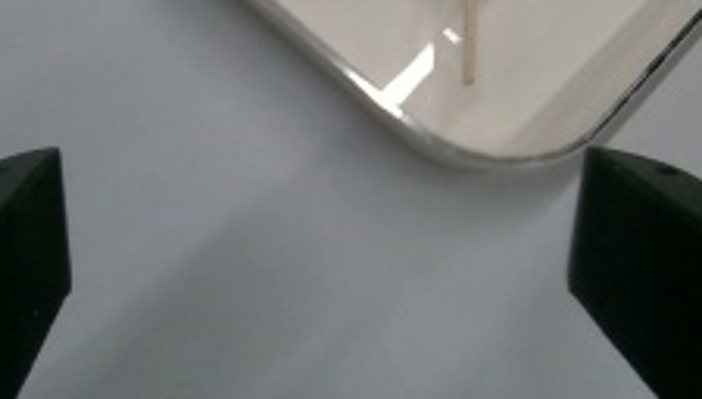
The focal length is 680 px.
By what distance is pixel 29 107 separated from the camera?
0.145 metres

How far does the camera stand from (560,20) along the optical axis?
186mm

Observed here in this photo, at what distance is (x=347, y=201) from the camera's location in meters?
0.154

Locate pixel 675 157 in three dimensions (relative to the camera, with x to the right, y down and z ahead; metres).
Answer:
(0.078, -0.011, 0.178)

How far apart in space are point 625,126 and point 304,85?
0.081 m

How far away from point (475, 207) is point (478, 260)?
1.3 cm

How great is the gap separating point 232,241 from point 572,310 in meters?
0.074

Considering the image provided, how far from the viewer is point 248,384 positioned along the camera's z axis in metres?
0.133

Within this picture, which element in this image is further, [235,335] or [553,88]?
[553,88]

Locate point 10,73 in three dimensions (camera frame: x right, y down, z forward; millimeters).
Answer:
(-80, -30, 148)

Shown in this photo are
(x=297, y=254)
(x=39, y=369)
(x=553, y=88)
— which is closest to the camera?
(x=39, y=369)

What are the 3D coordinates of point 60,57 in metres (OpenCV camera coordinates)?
(-0.070, -0.034, 0.152)

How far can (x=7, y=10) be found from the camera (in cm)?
15.4

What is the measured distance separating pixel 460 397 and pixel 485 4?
3.97 inches

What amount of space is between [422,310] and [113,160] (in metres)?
0.074

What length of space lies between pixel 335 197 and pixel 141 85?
5.3 cm

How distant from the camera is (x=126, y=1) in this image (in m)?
0.162

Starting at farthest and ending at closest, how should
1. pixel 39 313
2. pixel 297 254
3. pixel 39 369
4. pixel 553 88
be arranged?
1. pixel 553 88
2. pixel 297 254
3. pixel 39 369
4. pixel 39 313

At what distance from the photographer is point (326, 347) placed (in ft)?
0.458

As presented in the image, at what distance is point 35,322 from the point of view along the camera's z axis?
0.082m

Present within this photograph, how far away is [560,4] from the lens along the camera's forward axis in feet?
0.618

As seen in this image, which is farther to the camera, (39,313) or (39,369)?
(39,369)

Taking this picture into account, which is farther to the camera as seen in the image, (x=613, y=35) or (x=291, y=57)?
(x=613, y=35)
